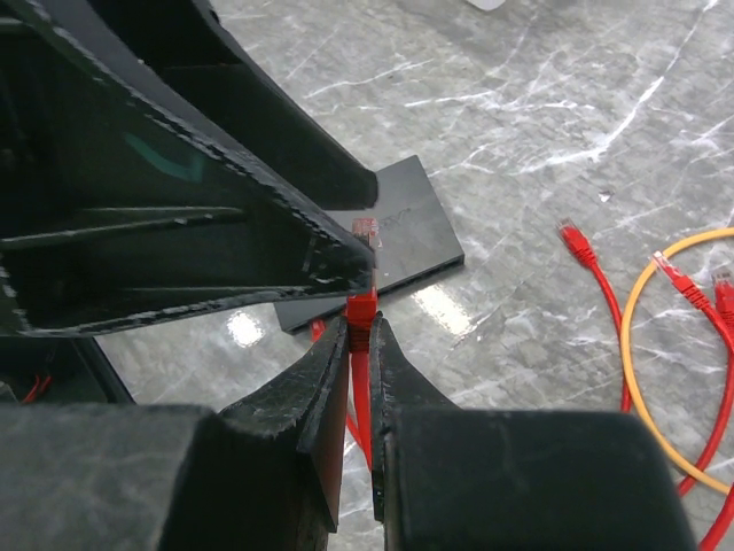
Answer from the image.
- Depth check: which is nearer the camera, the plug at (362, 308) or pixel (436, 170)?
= plug at (362, 308)
